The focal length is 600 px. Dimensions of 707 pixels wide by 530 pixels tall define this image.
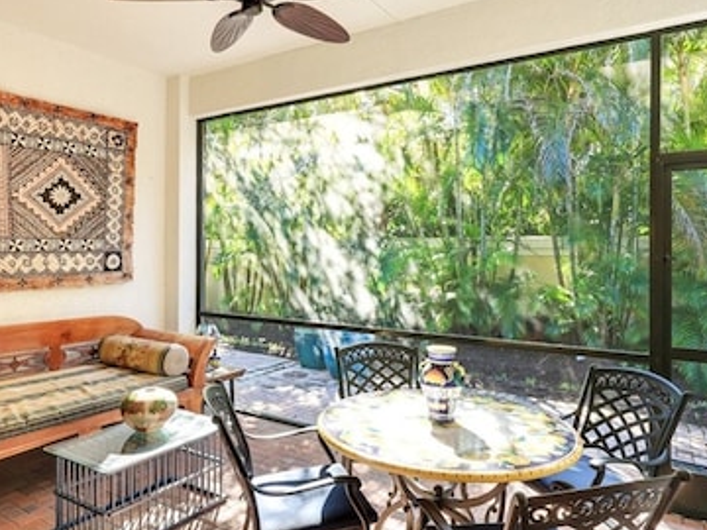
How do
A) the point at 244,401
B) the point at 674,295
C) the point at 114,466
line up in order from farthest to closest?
the point at 244,401
the point at 674,295
the point at 114,466

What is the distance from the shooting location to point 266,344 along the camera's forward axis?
15.5 ft

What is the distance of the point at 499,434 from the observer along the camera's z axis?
2.32 m

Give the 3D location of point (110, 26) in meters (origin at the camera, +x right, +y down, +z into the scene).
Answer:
(-1.59, -1.56, 3.82)

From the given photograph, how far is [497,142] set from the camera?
3700mm

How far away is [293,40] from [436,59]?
1054 millimetres

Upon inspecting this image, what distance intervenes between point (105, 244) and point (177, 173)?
2.82 feet

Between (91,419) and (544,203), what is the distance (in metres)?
2.88

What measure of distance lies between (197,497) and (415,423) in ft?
4.76

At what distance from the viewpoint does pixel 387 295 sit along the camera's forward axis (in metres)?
4.12

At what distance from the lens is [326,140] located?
4415mm

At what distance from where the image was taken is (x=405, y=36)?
150 inches

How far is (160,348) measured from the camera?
3.89 metres

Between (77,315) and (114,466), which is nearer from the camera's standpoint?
(114,466)

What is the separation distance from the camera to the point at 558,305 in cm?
352

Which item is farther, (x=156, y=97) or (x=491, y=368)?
(x=156, y=97)

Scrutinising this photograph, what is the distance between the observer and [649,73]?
10.7 ft

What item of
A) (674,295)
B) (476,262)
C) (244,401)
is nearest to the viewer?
(674,295)

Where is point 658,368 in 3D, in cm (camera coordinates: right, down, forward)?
(158, 54, 322)

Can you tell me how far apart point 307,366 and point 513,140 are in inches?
89.2

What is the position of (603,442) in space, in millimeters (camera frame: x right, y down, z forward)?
(1171, 834, 2903)

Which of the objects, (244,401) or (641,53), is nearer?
(641,53)

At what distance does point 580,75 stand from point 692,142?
70cm
